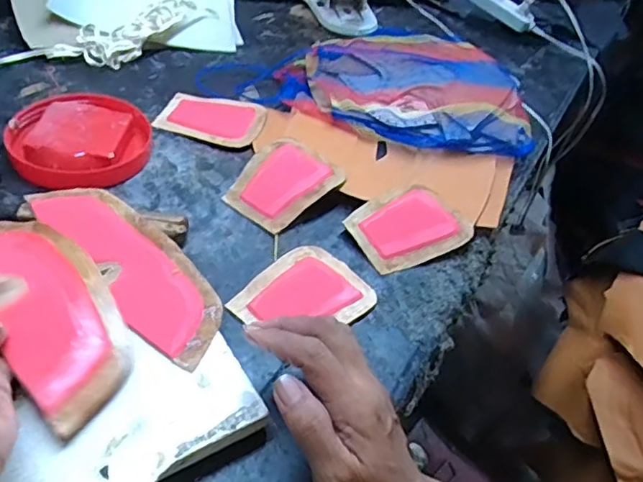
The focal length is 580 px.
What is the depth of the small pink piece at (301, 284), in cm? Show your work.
Edge pixels: (225, 303), (376, 303)
Real span ≈ 11.6 cm
Span in pixels = 376 - 225 = 151 px
Distance from the camera = focal length × real span / span in pixels = 580 × 11.6 / 151 = 44.6 cm
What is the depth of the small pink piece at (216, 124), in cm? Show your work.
Edge pixels: (160, 113), (262, 128)
Real span ≈ 10.6 cm
Span in pixels = √((262 - 160)² + (128 - 113)²) = 103 px
Distance from the camera = focal length × real span / span in pixels = 580 × 10.6 / 103 = 59.7 cm
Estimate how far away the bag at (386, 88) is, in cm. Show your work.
Edge pixels: (273, 77), (522, 101)
Real span ≈ 28.8 cm
Span in pixels = √((522 - 273)² + (101 - 77)²) = 250 px
Distance from the camera = focal length × real span / span in pixels = 580 × 28.8 / 250 = 66.8 cm
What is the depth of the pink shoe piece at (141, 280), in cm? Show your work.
Edge pixels: (38, 194), (193, 370)
Real span ≈ 16.9 cm
Span in pixels = √((193 - 38)² + (370 - 194)²) = 235 px
Distance from the camera = focal length × real span / span in pixels = 580 × 16.9 / 235 = 41.7 cm
